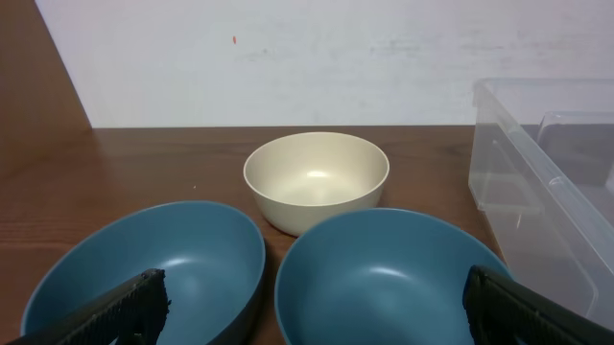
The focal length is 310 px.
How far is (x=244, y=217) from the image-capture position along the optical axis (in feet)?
0.934

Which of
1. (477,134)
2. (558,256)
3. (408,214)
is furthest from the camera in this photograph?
(477,134)

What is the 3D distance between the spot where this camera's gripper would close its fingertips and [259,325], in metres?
0.199

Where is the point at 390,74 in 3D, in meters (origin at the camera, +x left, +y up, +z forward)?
(-0.145, 0.177, 0.554)

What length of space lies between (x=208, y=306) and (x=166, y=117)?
467 mm

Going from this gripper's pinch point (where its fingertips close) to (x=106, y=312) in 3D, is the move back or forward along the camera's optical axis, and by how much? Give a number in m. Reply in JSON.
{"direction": "back", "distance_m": 0.026}

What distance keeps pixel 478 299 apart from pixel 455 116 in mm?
567

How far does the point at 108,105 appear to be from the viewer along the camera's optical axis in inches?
24.68

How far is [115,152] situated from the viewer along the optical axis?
0.567 metres

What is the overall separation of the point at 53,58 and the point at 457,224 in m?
0.724

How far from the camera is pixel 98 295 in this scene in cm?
26.6

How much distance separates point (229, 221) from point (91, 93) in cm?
51.9

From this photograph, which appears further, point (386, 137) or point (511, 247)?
point (386, 137)

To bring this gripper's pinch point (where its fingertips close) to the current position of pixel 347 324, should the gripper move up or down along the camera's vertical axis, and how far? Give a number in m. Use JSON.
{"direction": "down", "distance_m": 0.093}

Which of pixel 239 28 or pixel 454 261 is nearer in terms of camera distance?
pixel 454 261

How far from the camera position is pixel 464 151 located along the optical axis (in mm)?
507

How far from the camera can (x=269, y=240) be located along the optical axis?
0.353 metres

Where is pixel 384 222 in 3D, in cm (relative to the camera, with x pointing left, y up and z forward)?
(-7.0, -4.6, 29.1)

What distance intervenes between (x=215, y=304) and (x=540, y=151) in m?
0.293

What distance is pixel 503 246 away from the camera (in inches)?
12.28

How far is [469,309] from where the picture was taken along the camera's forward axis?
0.094m

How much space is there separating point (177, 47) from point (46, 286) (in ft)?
1.482

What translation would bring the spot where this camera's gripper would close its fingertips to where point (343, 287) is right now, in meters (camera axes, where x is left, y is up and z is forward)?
(-0.033, -0.073, 0.193)

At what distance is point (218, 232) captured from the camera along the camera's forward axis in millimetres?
313

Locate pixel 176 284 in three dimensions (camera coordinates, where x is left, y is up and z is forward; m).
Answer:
(0.130, -0.109, 0.303)

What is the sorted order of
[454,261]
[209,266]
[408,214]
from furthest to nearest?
[209,266] → [408,214] → [454,261]

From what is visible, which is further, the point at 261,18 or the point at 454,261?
the point at 261,18
